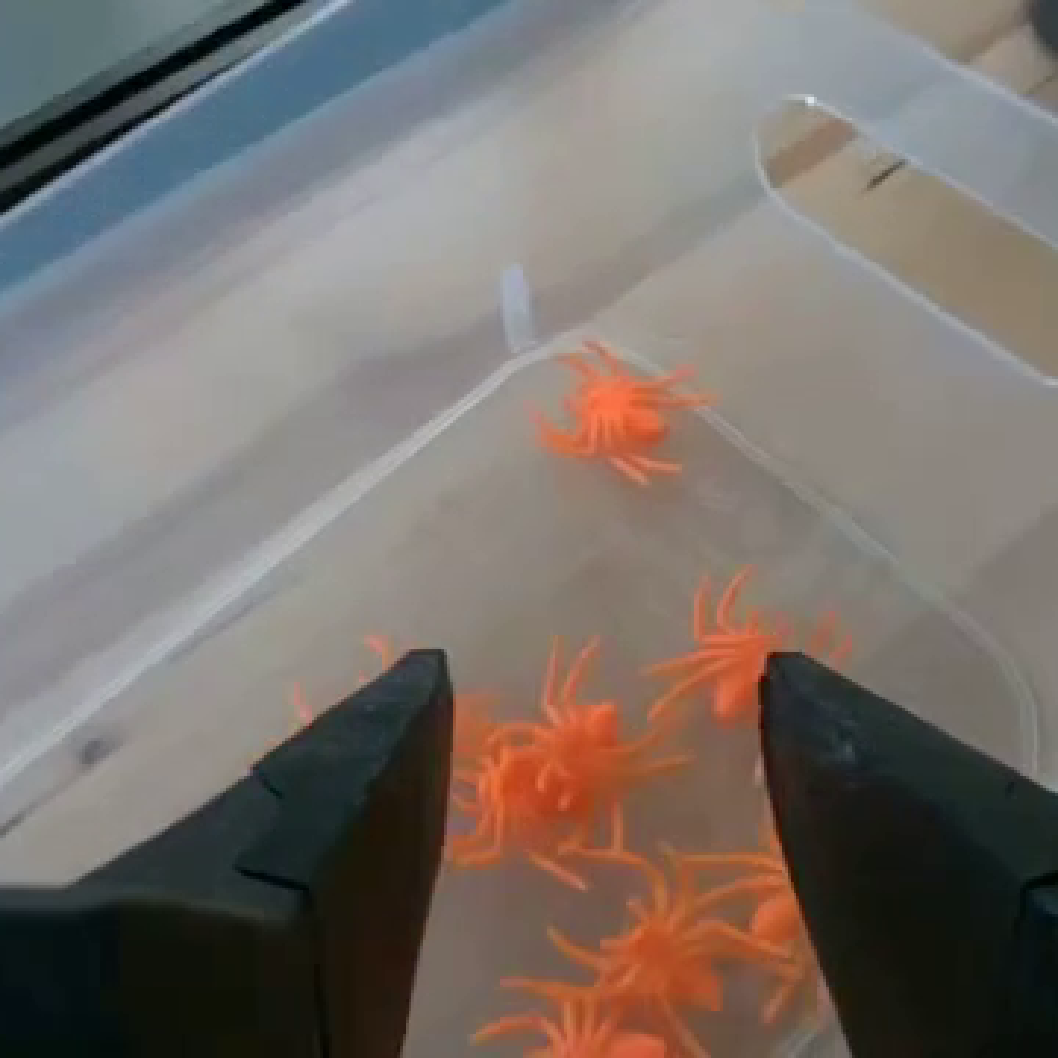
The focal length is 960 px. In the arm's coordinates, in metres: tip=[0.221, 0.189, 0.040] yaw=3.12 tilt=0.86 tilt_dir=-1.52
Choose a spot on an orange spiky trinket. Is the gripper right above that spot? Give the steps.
Orange spiky trinket: at (553, 774)
Going straight down, the gripper lands at: (622, 808)
Error right in the image ≈ -0.011 m
Error up in the image ≈ 0.006 m
Image right, in the arm's axes = (cos(yaw), sin(yaw)) = (cos(3.12), sin(3.12)) = (-1.000, 0.022)
Image up, in the arm's axes = (-sin(yaw), cos(yaw)) = (-0.022, -1.000)
Move = error right × image right + error up × image up = -0.011 × (-1.000, 0.022) + 0.006 × (-0.022, -1.000) = (0.011, -0.006) m
Goal = tip + move = (0.221, 0.189) + (0.011, -0.006) = (0.232, 0.183) m
Length of the move = √(0.011² + (-0.006)²) = 0.013 m
Lined up (within 0.02 m)? 0.013 < 0.02, so yes
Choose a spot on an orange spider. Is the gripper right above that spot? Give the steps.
Orange spider: at (618, 401)
Going straight down, the gripper lands at: (622, 808)
Error right in the image ≈ 0.003 m
Error up in the image ≈ 0.080 m
Image right, in the arm's axes = (cos(yaw), sin(yaw)) = (cos(3.12), sin(3.12)) = (-1.000, 0.022)
Image up, in the arm's axes = (-sin(yaw), cos(yaw)) = (-0.022, -1.000)
Move = error right × image right + error up × image up = 0.003 × (-1.000, 0.022) + 0.080 × (-0.022, -1.000) = (-0.005, -0.080) m
Goal = tip + move = (0.221, 0.189) + (-0.005, -0.080) = (0.216, 0.109) m
Length of the move = √((-0.005)² + (-0.080)²) = 0.080 m
Lined up (within 0.02 m)? 0.080 ≥ 0.02, so no
